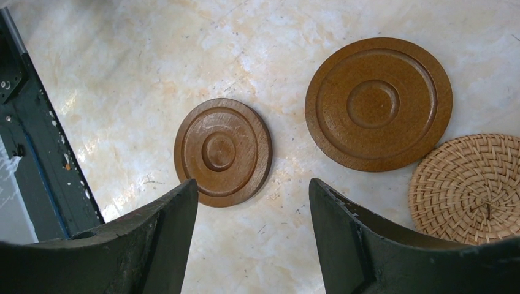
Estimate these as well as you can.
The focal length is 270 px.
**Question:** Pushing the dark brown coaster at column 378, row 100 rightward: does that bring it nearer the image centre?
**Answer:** No

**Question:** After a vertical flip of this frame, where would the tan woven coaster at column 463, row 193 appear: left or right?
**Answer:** Right

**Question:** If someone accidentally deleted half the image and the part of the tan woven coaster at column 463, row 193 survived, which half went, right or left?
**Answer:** Left

